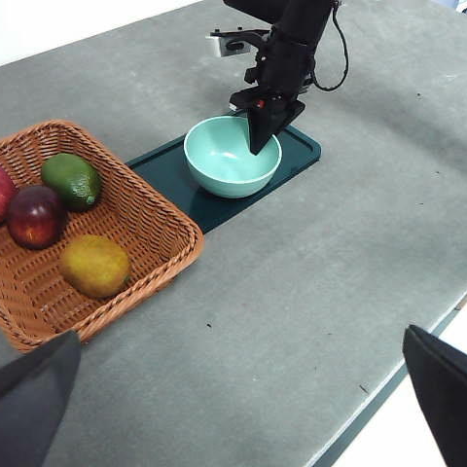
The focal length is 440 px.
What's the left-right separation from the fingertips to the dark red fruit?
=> My estimate is 21.6 centimetres left.
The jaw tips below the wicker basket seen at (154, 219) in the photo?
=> Yes.
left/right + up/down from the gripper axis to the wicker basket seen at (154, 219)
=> Shift 9.9 centimetres left and 8.2 centimetres down.
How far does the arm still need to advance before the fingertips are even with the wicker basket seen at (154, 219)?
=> That'd be 34.9 centimetres.
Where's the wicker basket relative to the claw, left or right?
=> Going by the photo, left.
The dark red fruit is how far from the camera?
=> The dark red fruit sits about 45.7 centimetres away.
